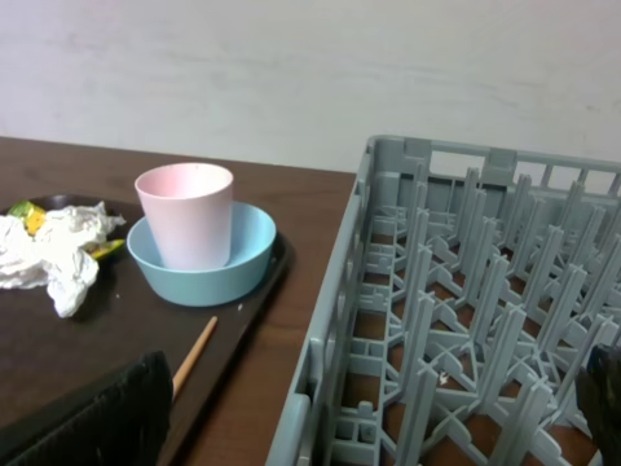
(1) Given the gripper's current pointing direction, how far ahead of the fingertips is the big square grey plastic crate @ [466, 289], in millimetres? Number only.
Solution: 242
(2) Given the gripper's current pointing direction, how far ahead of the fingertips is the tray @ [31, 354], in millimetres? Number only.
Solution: 151
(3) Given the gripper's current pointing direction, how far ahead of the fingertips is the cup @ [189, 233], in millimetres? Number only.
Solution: 224
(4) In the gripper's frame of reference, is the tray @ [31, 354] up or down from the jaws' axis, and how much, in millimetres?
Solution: down 124
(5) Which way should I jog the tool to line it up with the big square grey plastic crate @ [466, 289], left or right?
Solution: right
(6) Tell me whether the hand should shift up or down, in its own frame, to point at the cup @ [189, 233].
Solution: down
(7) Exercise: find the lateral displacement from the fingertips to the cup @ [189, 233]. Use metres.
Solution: left 0.142
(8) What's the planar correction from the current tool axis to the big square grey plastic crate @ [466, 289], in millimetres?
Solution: right 84, down 127
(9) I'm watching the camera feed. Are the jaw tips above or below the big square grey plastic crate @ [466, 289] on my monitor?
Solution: below
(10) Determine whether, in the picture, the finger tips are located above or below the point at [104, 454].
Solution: above
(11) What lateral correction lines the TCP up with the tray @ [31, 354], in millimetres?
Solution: left 232
